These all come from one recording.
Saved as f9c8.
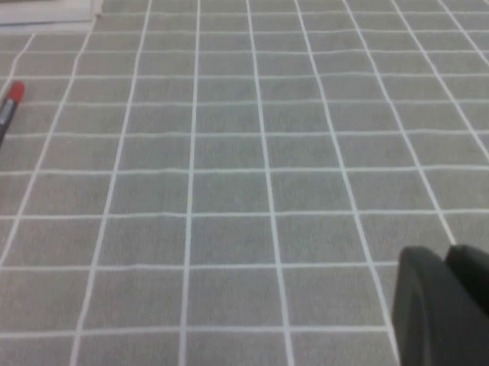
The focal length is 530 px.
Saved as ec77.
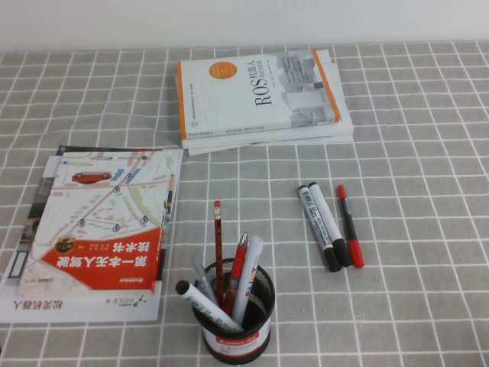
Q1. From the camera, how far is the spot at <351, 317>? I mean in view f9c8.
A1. The spot at <351, 317> appears at a camera distance of 251 mm.

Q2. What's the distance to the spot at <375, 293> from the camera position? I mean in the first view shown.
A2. The range from the camera to the spot at <375, 293> is 262 mm.

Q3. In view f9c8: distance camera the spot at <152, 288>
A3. From the look of it, the spot at <152, 288> is 262 mm from the camera.

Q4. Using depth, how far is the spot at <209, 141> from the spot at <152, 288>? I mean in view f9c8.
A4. The segment joining the spot at <209, 141> and the spot at <152, 288> has a length of 124 mm.

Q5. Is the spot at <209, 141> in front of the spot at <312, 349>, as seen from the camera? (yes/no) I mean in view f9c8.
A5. no

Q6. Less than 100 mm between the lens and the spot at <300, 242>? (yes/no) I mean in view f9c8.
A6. no

